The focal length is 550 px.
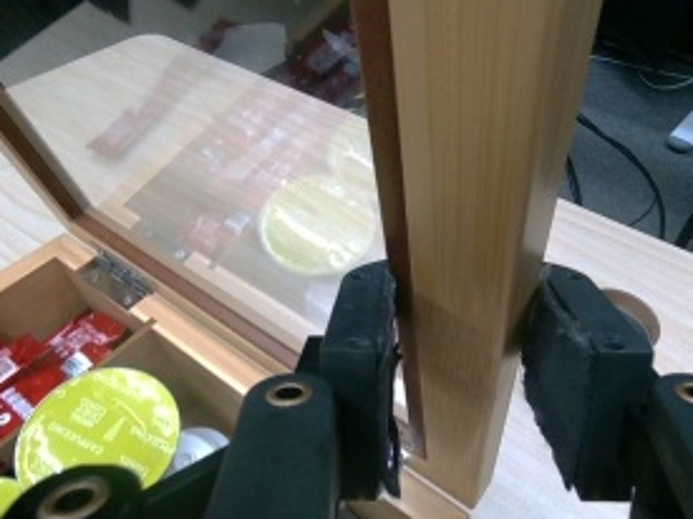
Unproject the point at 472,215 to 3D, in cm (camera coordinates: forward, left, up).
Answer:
(7.3, -1.7, 0.6)

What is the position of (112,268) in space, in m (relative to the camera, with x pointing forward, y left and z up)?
(0.265, 0.106, -0.004)

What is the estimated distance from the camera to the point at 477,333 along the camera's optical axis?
0.289ft

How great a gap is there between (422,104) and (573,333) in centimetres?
3.8

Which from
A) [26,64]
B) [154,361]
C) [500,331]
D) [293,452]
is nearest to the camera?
[293,452]

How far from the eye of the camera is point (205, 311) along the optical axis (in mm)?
234

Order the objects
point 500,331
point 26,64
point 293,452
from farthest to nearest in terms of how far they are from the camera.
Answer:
point 26,64 → point 500,331 → point 293,452

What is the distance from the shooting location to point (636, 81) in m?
1.683

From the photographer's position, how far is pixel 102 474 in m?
0.062

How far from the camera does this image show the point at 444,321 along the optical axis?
92 mm

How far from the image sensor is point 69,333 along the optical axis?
264 mm

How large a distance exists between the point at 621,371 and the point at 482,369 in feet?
0.093

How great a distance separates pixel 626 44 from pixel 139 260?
1.756 metres

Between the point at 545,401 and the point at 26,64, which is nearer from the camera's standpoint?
the point at 545,401

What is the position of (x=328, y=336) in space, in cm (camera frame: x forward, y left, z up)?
(7.6, 0.2, -1.1)

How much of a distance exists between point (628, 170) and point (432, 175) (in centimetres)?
152.6

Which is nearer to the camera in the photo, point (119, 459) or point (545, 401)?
point (545, 401)

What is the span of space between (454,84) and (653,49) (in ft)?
5.836

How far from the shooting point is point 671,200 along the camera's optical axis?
4.233 ft

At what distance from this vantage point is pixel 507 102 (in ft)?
0.194

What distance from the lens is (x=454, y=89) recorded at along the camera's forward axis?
0.204 ft

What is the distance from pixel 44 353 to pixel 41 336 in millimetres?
35

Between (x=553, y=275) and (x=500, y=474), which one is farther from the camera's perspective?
(x=500, y=474)
